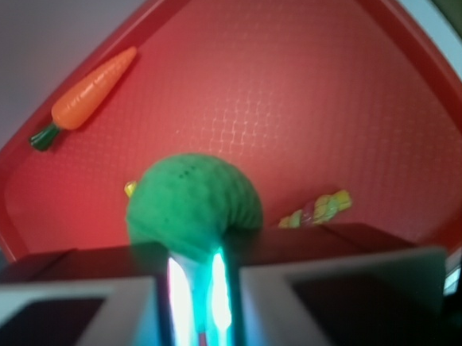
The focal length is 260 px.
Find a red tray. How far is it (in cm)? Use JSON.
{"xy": [306, 81], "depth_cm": 21.1}
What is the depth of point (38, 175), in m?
0.275
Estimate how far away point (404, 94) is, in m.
0.193
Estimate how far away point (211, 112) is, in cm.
23.0
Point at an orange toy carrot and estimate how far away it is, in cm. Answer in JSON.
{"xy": [77, 105], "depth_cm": 24.2}
